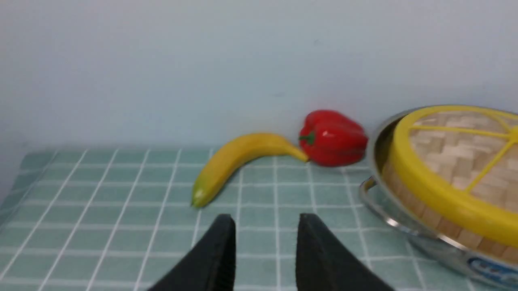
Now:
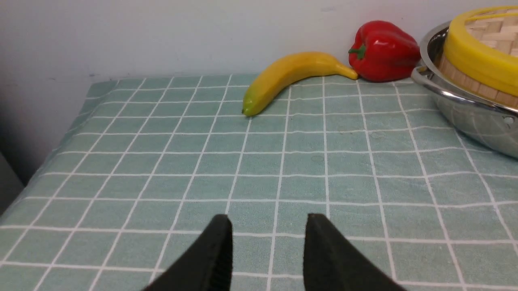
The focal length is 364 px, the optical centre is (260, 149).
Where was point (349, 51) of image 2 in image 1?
[299, 137]
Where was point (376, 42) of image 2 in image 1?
[324, 133]
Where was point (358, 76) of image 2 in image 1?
[309, 159]
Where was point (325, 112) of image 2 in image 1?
[277, 203]
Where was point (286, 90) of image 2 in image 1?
[238, 172]
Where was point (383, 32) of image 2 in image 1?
[331, 123]
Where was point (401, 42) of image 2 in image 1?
[348, 133]
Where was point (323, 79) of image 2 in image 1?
[274, 160]
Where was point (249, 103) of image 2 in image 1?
[199, 195]
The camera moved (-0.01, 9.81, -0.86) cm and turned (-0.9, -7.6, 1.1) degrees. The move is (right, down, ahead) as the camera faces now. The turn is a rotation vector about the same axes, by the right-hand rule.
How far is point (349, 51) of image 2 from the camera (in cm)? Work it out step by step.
Same point in image 1: (299, 137)
Lens distortion: small
Without the rotation = (299, 137) rotated by (0.9, 7.6, -1.1) degrees = (349, 130)
Shift in y = 130 - 51 = 79 px
Pixels from centre = 130 - 149 = -19 px
Depth = (focal length · move down - pixels from centre · move ahead) / shift = (364 · 9.81 - (-19) · (-0.86)) / 79 = (3570.84 - 16.34) / 79 = 3554.5 / 79 = 45.0 cm
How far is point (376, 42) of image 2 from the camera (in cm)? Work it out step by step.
Same point in image 1: (324, 133)
Lens distortion: small
Without the rotation = (324, 133) rotated by (0.9, 7.6, -1.1) degrees = (375, 125)
Shift in y = 125 - 42 = 83 px
Pixels from centre = 125 - 149 = -24 px
Depth = (focal length · move down - pixels from centre · move ahead) / shift = (364 · 9.81 - (-24) · (-0.86)) / 83 = (3570.84 - 20.64) / 83 = 3550.2 / 83 = 42.8 cm
